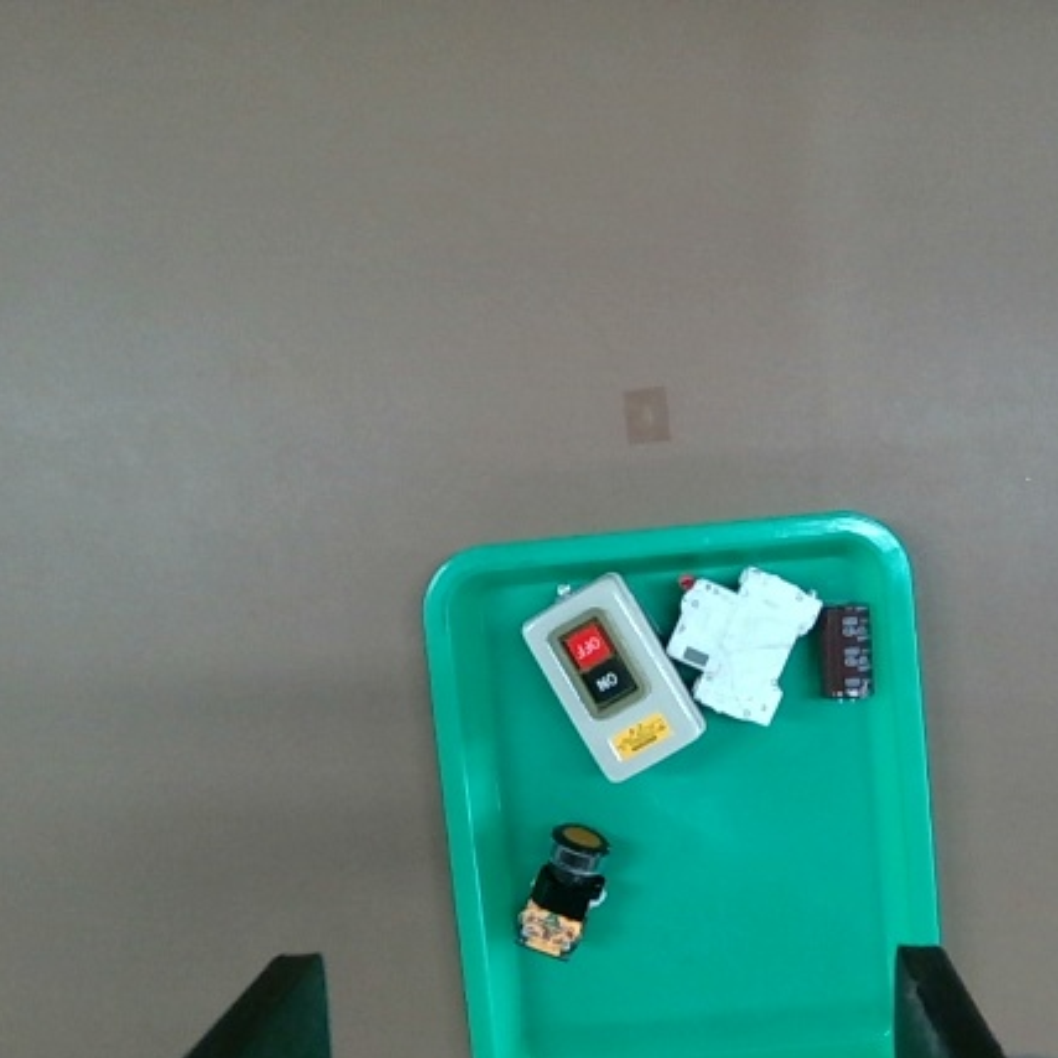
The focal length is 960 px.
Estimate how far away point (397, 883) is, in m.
0.556
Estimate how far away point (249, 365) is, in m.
0.537
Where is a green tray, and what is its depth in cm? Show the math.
Pixel: (727, 989)
Endpoints: (449, 845), (930, 803)
Size in the image = √((930 - 449)² + (845 - 803)²) = 483 px
Real size ≈ 26.4 cm
Depth = focal length × real size / size in the image = 960 × 26.4 / 483 = 52.5 cm
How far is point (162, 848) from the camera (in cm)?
55.7
